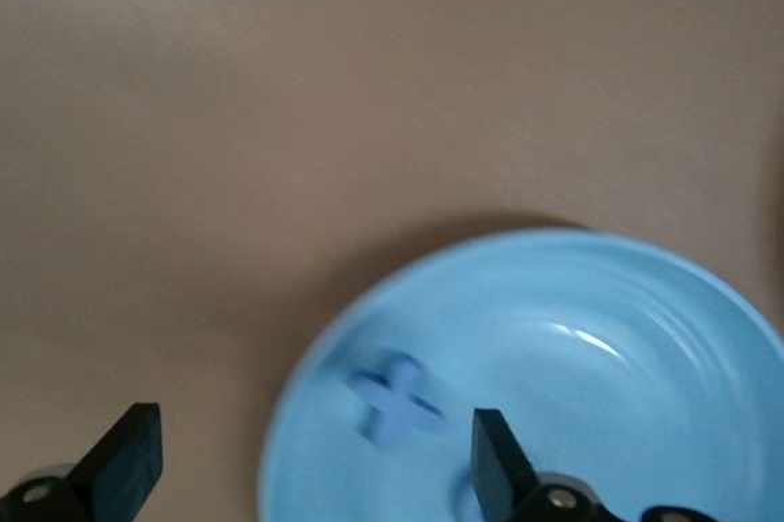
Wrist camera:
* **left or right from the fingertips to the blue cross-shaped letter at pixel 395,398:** right
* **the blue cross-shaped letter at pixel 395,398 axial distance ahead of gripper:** 4 cm
